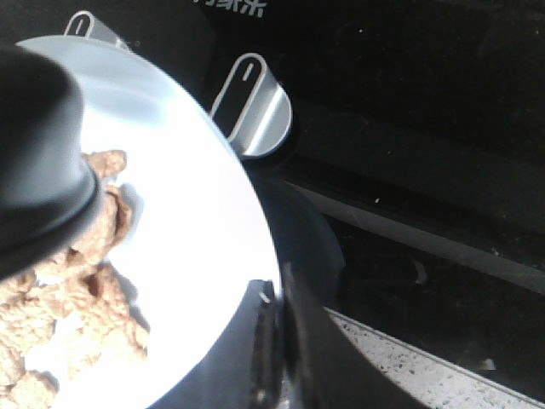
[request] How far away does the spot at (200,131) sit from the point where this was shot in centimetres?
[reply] ~13.6 cm
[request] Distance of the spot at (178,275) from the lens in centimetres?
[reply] ~14.9 cm
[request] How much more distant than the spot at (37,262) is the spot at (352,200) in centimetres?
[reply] ~9.9 cm
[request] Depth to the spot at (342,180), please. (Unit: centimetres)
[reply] ~20.9 cm
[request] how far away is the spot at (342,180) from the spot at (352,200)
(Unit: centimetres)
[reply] ~1.2 cm
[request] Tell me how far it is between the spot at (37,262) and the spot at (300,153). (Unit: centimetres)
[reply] ~13.9 cm
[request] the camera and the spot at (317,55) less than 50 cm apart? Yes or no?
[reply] yes
